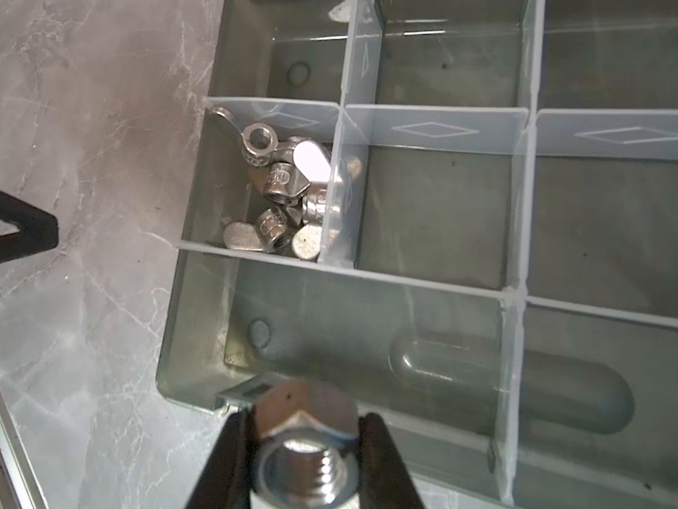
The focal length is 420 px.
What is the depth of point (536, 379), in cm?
18.4
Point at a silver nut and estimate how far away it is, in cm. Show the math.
Position in the image: (304, 416)
Opposite edges: (256, 446), (357, 446)
Size in pixels = 357 - 256 = 101 px
Actual size: about 2.0 cm
Depth = focal length * actual size / size in pixels = 420 * 2.0 / 101 = 8.3 cm
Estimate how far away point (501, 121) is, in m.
0.163
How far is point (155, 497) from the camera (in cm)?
23.8
